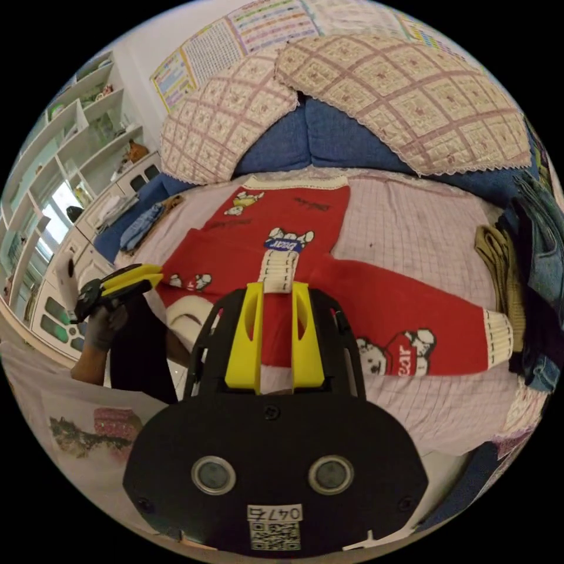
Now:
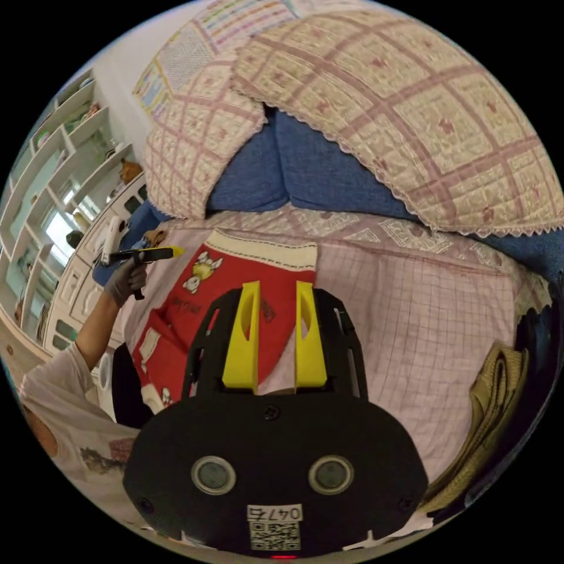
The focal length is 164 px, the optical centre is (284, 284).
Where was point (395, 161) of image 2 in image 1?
[390, 130]
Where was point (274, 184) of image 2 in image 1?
[302, 149]
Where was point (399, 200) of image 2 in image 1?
[394, 153]
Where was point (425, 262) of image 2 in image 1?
[417, 188]
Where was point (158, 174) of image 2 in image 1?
[182, 144]
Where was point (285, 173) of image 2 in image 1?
[312, 141]
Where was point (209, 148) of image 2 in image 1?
[249, 118]
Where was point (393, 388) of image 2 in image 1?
[424, 239]
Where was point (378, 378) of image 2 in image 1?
[412, 234]
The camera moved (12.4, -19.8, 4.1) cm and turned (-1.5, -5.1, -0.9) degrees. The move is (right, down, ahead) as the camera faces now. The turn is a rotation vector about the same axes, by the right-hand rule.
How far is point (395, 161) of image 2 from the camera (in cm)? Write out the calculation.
Same point in image 1: (390, 130)
Lens distortion: too large to triangulate
Depth by eye ≈ 16.0 cm
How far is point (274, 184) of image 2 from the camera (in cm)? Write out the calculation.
Same point in image 1: (302, 149)
Lens distortion: too large to triangulate
Depth by eye ≈ 36.2 cm
